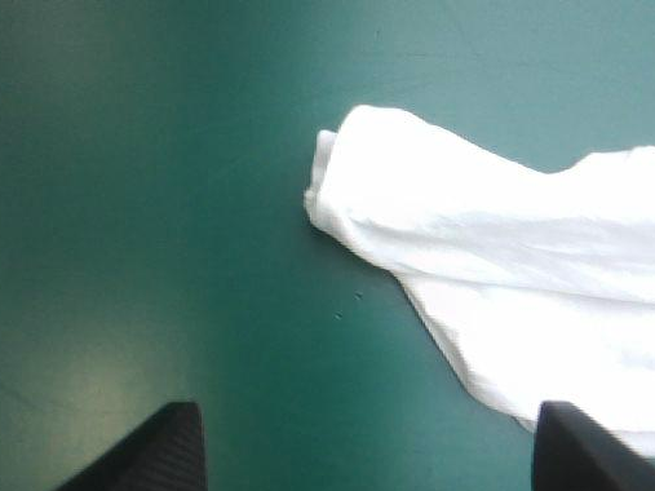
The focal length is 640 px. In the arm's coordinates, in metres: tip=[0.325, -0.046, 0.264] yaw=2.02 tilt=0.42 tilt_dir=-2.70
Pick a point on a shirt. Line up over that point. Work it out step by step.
Shirt: pixel (582, 246)
Where the gripper would land: (370, 364)
Offset right in the image ≈ 0.094 m
Offset up in the image ≈ 0.052 m
Image right, in the arm's axes = (cos(yaw), sin(yaw)) = (cos(2.02), sin(2.02)) = (-0.434, 0.901)
Image up, in the arm's axes = (-sin(yaw), cos(yaw)) = (-0.901, -0.434)
Move = offset right × image right + offset up × image up = 0.094 × (-0.434, 0.901) + 0.052 × (-0.901, -0.434) = (-0.088, 0.062) m
Target = tip + move = (0.325, -0.046) + (-0.088, 0.062) = (0.237, 0.016) m
Distance to move = √((-0.088)² + 0.062²) = 0.108 m
Lined up before moving (within 0.02 m)? 0.108 ≥ 0.02, so no
